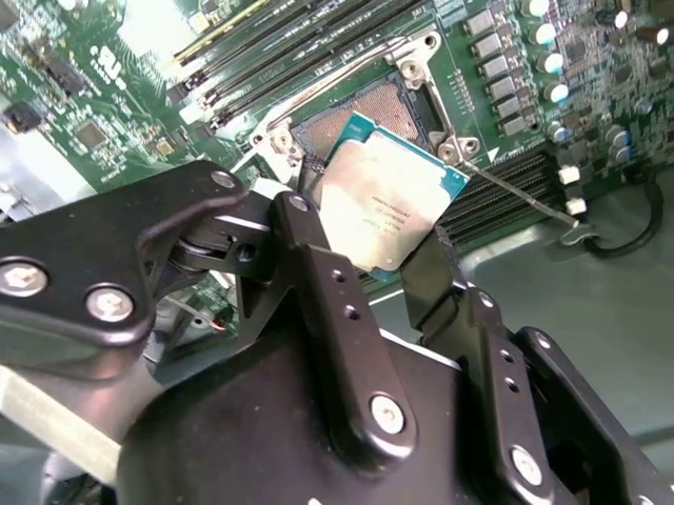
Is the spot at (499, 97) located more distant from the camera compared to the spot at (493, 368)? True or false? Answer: True.
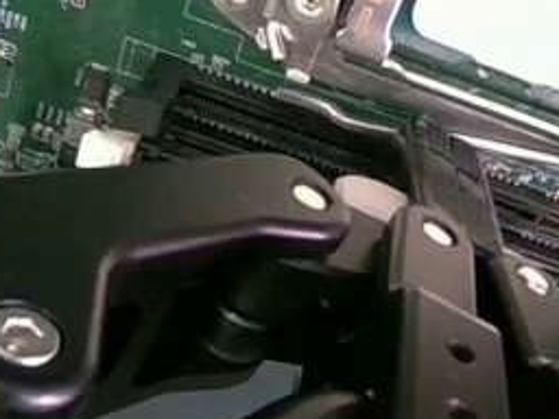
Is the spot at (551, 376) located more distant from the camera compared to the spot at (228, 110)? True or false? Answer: False.
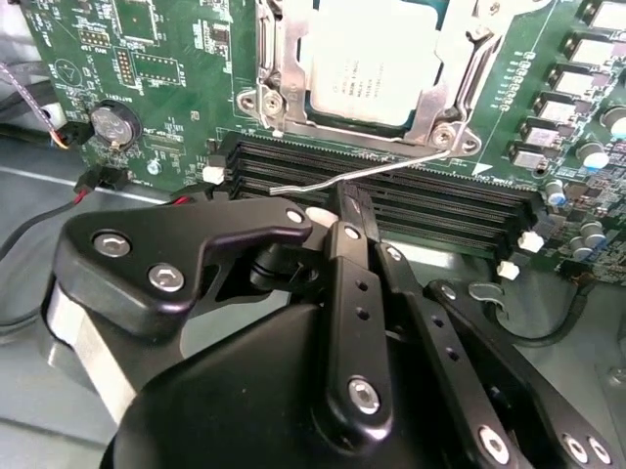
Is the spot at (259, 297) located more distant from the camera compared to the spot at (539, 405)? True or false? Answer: True.
